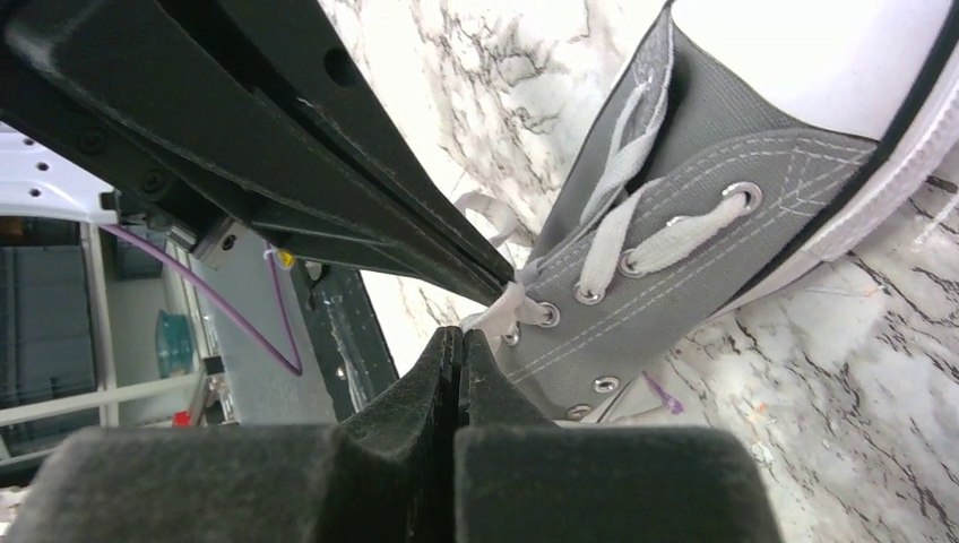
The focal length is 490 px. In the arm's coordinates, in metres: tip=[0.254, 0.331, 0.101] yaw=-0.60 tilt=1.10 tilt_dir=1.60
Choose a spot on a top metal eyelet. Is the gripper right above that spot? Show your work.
Top metal eyelet: pixel (744, 187)
Where the gripper would land: (516, 327)
Error right in the image ≈ 0.064 m
Error up in the image ≈ 0.040 m
Image right, in the arm's axes = (cos(yaw), sin(yaw)) = (cos(-0.60), sin(-0.60)) = (0.825, -0.565)
Image up, in the arm's axes = (-sin(yaw), cos(yaw)) = (0.565, 0.825)
Move = error right × image right + error up × image up = 0.064 × (0.825, -0.565) + 0.040 × (0.565, 0.825) = (0.075, -0.003) m
Target = tip + move = (0.254, 0.331) + (0.075, -0.003) = (0.329, 0.328) m
Length of the move = √(0.075² + (-0.003)²) = 0.075 m
Lined up (within 0.02 m)? 0.075 ≥ 0.02, so no
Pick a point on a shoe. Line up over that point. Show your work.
Shoe: pixel (774, 130)
Where the gripper would land: (516, 327)
Error right in the image ≈ 0.071 m
Error up in the image ≈ 0.054 m
Image right, in the arm's axes = (cos(yaw), sin(yaw)) = (cos(-0.60), sin(-0.60)) = (0.825, -0.565)
Image up, in the arm's axes = (-sin(yaw), cos(yaw)) = (0.565, 0.825)
Move = error right × image right + error up × image up = 0.071 × (0.825, -0.565) + 0.054 × (0.565, 0.825) = (0.089, 0.004) m
Target = tip + move = (0.254, 0.331) + (0.089, 0.004) = (0.343, 0.335) m
Length of the move = √(0.089² + 0.004²) = 0.089 m
Lined up to begin with (within 0.02 m)? 0.089 ≥ 0.02, so no
